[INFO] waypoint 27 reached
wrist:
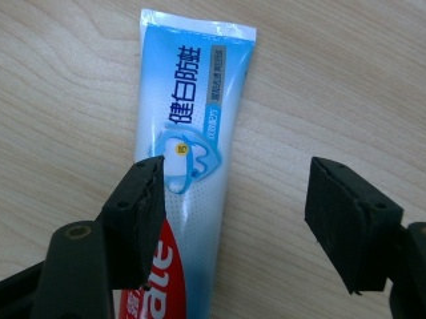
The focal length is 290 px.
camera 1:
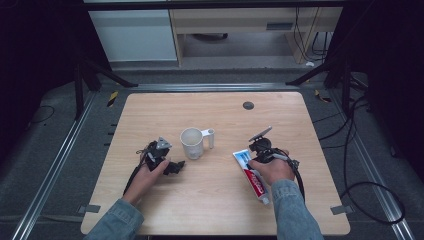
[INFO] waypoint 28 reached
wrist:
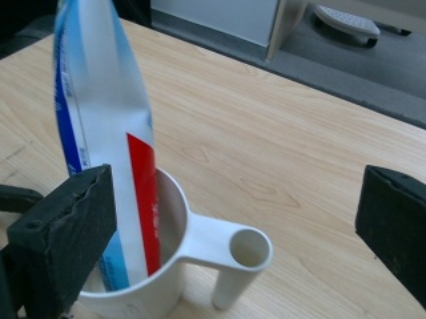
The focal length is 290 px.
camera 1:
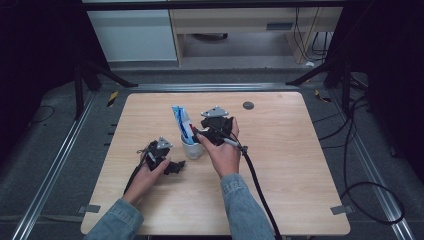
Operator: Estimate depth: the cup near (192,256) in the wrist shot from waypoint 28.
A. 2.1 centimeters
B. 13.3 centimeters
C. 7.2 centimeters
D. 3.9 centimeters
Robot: B.
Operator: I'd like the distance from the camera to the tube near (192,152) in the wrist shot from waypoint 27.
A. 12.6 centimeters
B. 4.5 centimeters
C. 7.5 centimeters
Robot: A.
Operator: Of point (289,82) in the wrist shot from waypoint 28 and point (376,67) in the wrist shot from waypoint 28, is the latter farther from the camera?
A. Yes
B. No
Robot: A.
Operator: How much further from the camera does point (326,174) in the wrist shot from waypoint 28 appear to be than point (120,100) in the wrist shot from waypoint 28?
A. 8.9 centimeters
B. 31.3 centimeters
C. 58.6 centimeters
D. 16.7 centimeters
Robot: D.
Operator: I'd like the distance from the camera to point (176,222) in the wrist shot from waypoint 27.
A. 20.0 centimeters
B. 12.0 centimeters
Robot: B.
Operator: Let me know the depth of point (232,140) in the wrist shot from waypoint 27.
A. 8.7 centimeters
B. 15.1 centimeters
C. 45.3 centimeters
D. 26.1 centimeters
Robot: B.
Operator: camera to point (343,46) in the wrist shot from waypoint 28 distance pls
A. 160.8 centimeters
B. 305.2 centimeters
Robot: A.
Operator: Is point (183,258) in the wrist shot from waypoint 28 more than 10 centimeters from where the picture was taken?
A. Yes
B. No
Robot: A.
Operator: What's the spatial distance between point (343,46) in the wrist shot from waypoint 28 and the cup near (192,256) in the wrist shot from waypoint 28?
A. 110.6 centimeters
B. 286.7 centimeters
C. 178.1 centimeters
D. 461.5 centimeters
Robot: C.
